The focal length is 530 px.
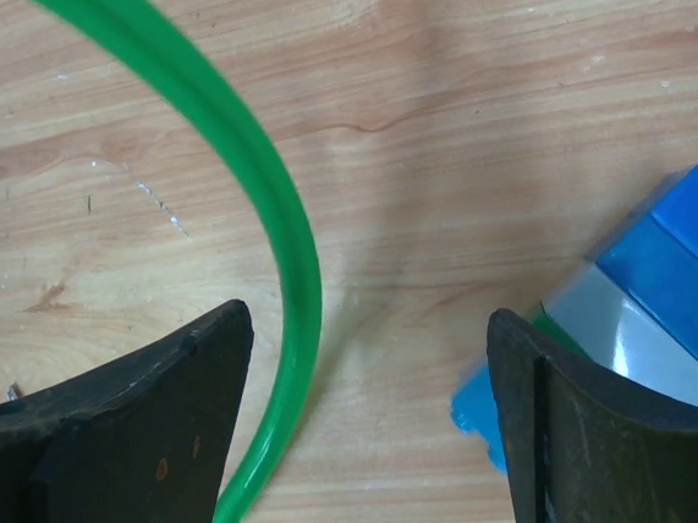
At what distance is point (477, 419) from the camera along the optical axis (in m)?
0.16

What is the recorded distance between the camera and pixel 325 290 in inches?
7.73

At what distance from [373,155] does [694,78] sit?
107 millimetres

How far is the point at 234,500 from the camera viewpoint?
20.4cm

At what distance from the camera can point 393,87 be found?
0.18 meters

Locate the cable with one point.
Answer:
(241,143)

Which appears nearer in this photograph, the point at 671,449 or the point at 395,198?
the point at 671,449

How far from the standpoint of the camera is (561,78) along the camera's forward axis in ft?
0.55

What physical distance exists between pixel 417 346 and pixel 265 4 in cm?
14.0

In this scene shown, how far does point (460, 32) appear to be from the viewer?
0.18m

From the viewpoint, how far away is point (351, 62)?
18.9 cm

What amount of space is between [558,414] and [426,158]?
0.12m

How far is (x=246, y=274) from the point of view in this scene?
20.6 cm

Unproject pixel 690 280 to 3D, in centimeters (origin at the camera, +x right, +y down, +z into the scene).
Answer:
(8.9, 0.5, 13.0)

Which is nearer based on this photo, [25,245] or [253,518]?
[253,518]

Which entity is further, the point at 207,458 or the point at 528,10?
the point at 528,10

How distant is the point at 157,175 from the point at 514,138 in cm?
14.0

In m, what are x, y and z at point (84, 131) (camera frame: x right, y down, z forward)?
(-0.110, -0.055, 0.227)
